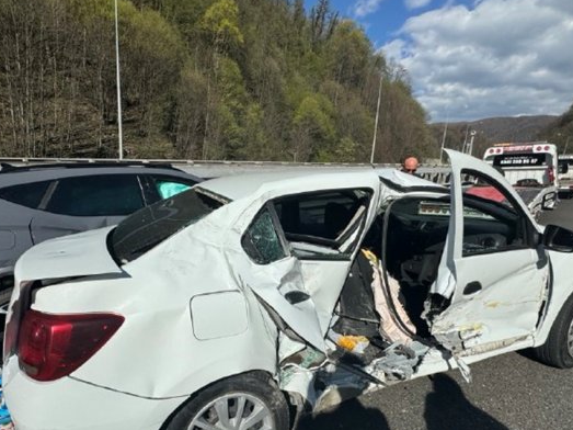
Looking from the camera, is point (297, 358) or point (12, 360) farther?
point (297, 358)

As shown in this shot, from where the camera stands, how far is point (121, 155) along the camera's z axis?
19294 millimetres

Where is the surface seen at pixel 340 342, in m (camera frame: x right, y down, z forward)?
(0.38, 0.92, 2.91)

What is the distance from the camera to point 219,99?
3402 centimetres

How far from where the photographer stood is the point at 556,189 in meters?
14.4

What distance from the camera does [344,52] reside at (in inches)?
2766

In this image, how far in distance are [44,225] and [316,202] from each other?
7.45ft

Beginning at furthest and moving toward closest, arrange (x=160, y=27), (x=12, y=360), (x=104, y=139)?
(x=160, y=27)
(x=104, y=139)
(x=12, y=360)

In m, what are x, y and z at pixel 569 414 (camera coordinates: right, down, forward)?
(1.92, 1.37, 2.89)

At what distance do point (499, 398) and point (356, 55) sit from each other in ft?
243

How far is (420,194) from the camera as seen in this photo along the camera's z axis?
2.93 meters

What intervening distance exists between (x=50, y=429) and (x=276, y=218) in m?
1.50

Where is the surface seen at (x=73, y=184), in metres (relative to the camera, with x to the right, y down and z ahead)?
(-1.98, -0.28, 3.61)

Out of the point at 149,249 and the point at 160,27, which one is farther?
the point at 160,27

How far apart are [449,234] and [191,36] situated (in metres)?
41.5

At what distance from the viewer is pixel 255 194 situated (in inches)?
89.8

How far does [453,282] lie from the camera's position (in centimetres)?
269

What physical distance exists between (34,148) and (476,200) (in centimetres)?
2461

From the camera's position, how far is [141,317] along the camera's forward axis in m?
1.70

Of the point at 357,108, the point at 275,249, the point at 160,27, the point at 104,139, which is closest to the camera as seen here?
the point at 275,249

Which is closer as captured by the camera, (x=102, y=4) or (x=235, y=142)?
(x=102, y=4)

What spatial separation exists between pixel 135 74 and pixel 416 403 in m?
30.1

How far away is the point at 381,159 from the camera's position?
62687 millimetres
